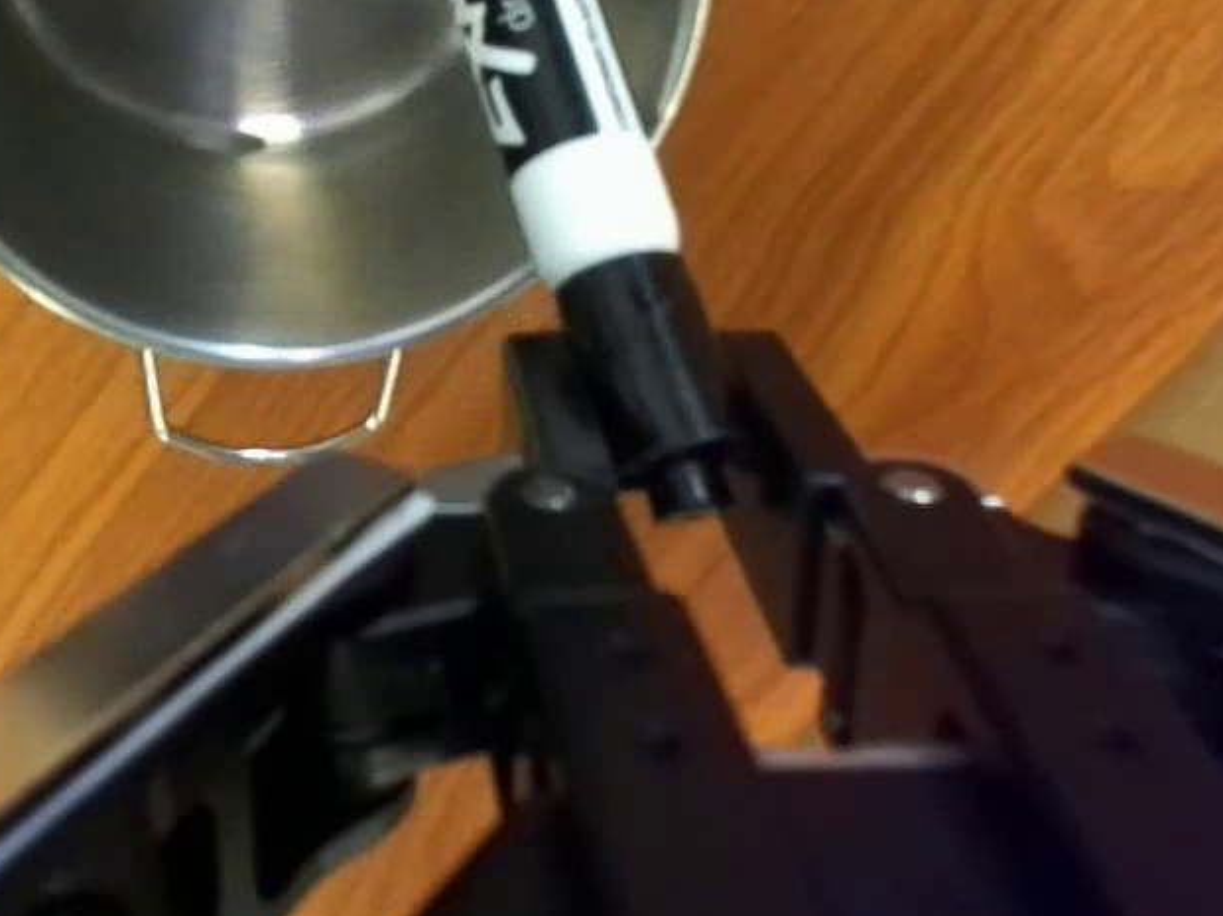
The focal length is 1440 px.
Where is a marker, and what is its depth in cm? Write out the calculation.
Location: (593, 201)
Edge pixels: (480, 91), (612, 44)
Apparent span = sqrt((612 - 480)^2 + (91 - 44)^2) = 140 px
Real span: about 1.5 cm
Depth = focal length * real span / apparent span = 1440 * 1.5 / 140 = 15.4 cm
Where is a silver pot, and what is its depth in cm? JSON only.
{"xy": [154, 14], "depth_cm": 22.5}
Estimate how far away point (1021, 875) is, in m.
0.083
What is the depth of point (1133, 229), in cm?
26.1
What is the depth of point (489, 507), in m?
0.123
